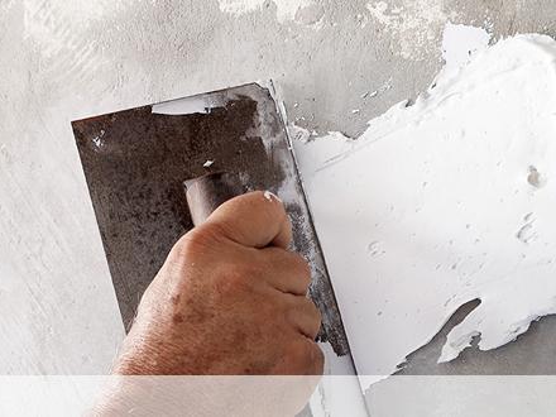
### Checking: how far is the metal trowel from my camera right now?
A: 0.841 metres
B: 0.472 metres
A

